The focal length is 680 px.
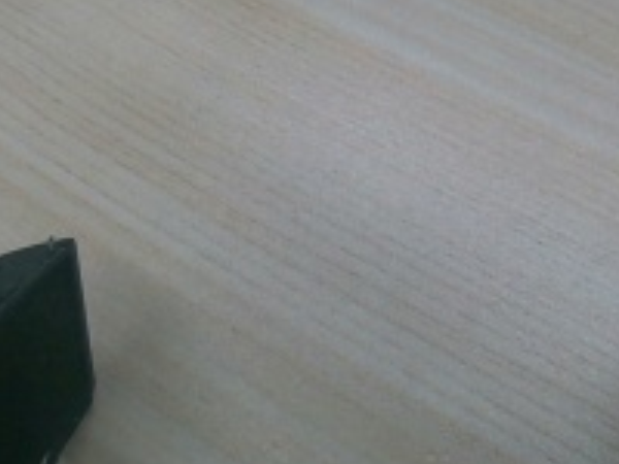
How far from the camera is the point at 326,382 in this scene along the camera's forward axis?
0.318ft

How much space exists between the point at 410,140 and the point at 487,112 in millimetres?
15

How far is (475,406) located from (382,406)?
0.52 inches

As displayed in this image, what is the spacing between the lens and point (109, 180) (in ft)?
0.374

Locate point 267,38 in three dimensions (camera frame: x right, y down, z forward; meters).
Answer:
(-0.008, -0.036, 0.126)

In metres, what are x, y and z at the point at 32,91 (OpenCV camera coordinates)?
(-0.049, -0.025, 0.123)

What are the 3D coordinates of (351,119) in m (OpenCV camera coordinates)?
(0.007, -0.020, 0.117)

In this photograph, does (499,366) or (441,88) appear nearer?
(499,366)

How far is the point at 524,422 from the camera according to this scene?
9.3 cm

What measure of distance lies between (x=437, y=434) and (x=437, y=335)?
14mm

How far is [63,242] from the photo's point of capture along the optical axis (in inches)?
3.18

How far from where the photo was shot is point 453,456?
0.092 metres

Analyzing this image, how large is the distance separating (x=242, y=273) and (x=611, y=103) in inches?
2.80

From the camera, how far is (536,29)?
124mm

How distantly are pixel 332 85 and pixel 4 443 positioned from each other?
0.256ft

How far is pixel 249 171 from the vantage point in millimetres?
113

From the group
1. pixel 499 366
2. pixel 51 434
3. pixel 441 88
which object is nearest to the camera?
pixel 51 434

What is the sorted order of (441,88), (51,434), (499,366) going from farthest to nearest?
(441,88), (499,366), (51,434)

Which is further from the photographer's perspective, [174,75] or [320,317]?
[174,75]

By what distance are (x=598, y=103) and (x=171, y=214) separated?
76 millimetres

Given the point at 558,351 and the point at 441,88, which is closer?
the point at 558,351

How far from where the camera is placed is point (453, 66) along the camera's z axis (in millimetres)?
121

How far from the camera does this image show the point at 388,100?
11.8 cm
